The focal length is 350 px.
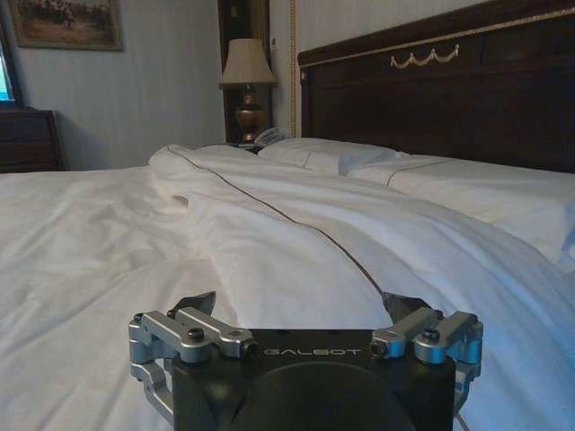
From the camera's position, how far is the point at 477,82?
4.053 ft

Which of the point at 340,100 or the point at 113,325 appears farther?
the point at 340,100

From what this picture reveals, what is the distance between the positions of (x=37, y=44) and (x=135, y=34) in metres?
0.791

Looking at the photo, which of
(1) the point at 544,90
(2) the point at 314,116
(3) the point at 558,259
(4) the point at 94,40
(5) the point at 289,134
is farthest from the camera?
(4) the point at 94,40

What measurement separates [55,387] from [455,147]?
1419 mm

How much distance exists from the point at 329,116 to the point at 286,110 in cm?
58.2

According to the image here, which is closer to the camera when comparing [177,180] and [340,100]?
[177,180]

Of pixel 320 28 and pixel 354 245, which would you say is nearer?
pixel 354 245

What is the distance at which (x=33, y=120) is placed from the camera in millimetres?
2657

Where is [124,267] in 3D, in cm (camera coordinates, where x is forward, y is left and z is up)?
(61.0, 27.7, -8.4)

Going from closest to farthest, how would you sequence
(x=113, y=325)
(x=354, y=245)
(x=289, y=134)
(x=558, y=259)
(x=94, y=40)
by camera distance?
(x=113, y=325)
(x=354, y=245)
(x=558, y=259)
(x=289, y=134)
(x=94, y=40)

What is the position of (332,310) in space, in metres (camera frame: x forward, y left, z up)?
(0.421, -0.059, -0.110)

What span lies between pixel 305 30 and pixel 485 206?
1.825 metres

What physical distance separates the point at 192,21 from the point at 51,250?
3403 mm

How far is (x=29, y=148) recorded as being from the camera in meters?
2.692

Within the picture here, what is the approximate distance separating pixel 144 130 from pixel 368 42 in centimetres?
253.9

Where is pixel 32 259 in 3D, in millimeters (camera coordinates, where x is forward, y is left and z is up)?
(648, 467, -77)

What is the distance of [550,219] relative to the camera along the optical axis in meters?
0.714

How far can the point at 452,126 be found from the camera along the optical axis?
1352 millimetres

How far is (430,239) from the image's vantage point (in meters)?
0.527

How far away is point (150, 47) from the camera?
3.299m

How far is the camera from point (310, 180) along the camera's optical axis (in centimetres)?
84.1

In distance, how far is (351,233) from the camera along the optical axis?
55.8cm
